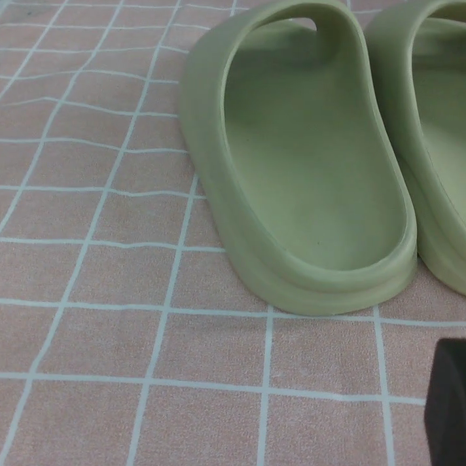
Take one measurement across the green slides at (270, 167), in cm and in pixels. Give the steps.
Physical size ≈ 9.7 cm
Edges: (203, 187), (386, 135)
Size in the image = √((386 - 203)² + (187 - 135)²) = 190 px
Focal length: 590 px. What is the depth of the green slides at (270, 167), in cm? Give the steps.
Depth = focal length · physical size / size in the image = 590 · 9.7 / 190 = 30.1 cm
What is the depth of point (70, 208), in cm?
32.4
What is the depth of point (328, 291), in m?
0.254
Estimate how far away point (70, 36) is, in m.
0.463
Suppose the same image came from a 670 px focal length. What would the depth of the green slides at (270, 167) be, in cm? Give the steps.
Depth = focal length · physical size / size in the image = 670 · 9.7 / 190 = 34.2 cm
